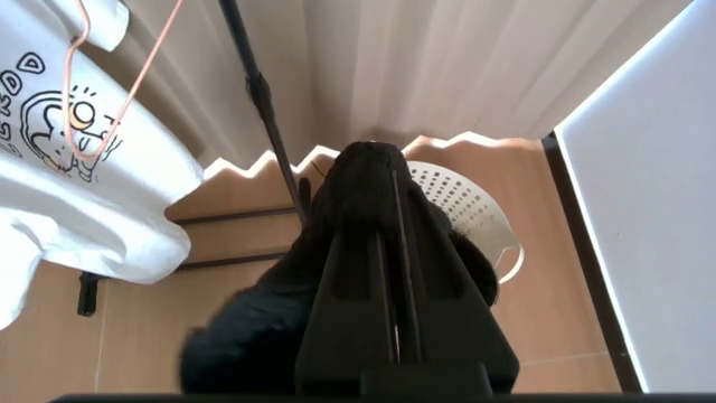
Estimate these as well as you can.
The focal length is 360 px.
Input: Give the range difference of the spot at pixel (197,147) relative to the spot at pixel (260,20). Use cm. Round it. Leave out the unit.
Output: 39
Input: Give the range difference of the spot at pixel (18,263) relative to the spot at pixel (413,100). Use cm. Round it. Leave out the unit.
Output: -66
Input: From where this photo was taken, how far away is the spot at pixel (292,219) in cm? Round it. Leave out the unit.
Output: 132
